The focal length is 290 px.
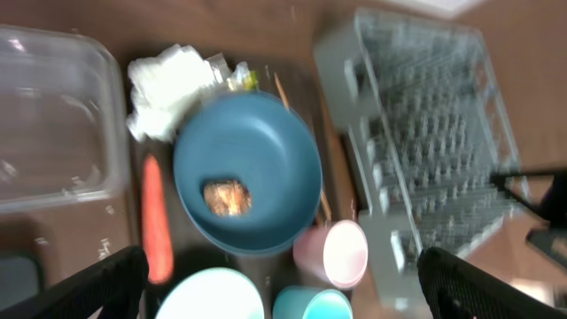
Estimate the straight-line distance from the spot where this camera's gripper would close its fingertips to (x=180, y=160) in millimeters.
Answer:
257

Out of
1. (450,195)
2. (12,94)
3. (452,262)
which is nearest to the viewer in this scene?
(452,262)

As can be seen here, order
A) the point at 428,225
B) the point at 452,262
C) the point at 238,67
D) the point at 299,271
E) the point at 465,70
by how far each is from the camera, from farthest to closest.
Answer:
1. the point at 465,70
2. the point at 428,225
3. the point at 299,271
4. the point at 238,67
5. the point at 452,262

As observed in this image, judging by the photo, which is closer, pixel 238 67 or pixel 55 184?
pixel 55 184

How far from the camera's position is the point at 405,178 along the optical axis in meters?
0.563

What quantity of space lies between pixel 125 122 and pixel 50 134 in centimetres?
6.9

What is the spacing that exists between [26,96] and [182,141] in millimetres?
153

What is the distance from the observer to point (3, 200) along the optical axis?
26.1 centimetres

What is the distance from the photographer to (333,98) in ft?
1.644

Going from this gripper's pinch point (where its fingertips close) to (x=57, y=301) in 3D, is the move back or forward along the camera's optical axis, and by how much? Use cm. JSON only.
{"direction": "back", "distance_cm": 3.6}

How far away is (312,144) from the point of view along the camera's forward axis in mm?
413

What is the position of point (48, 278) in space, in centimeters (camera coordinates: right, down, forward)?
(-22.4, 11.2, 26.8)

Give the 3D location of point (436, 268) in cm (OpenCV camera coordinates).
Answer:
(4.6, 3.3, 8.8)

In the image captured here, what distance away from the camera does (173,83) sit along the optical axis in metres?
0.340

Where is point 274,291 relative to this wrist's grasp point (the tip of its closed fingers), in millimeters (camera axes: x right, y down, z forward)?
(-15, 145, 294)

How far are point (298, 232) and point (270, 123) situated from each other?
0.509ft

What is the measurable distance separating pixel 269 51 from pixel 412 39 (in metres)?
0.311

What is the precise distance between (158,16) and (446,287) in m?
0.427

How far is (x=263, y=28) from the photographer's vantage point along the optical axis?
1.540 ft

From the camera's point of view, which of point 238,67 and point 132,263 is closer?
point 132,263

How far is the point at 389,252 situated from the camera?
46.5 cm

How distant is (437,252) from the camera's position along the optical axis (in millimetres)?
88

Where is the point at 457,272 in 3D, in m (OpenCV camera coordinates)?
(0.047, 0.031, 0.077)

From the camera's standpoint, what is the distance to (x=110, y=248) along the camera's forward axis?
29.9cm

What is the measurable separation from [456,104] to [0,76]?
0.814 m

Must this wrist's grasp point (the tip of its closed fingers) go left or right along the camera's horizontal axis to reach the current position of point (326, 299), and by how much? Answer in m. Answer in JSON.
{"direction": "right", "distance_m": 0.051}

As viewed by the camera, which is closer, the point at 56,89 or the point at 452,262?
the point at 452,262
